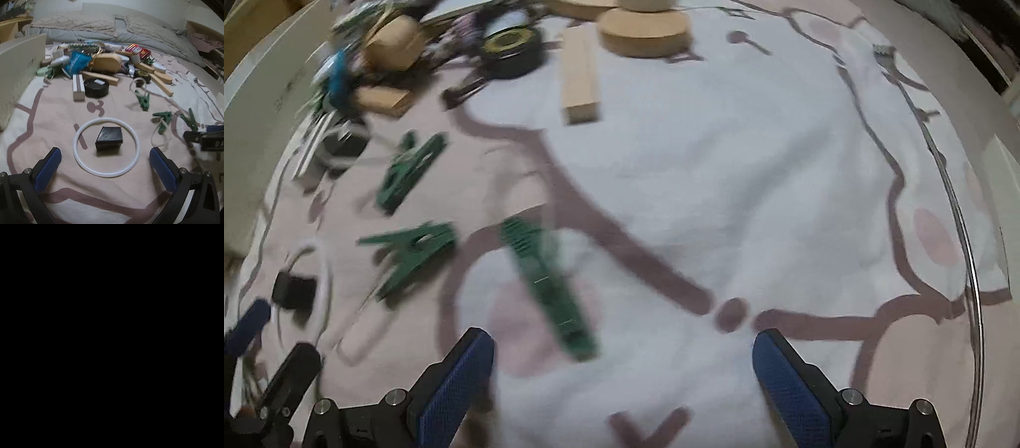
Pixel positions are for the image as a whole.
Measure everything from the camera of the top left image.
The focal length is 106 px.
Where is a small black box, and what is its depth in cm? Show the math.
Position in the image: (109, 138)
Opposite edges: (96, 139), (122, 135)
Size in the image = √((122 − 96)² + (139 − 135)²) = 26 px
Actual size ≈ 2.8 cm
Depth = focal length × actual size ÷ size in the image = 106 × 2.8 ÷ 26 = 11.4 cm
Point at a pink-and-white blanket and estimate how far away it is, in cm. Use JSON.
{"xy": [53, 120], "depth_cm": 14.4}
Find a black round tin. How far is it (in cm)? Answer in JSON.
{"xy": [96, 87], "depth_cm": 17.8}
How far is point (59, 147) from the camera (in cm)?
11.9
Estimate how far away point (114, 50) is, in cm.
35.9
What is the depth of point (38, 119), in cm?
14.1
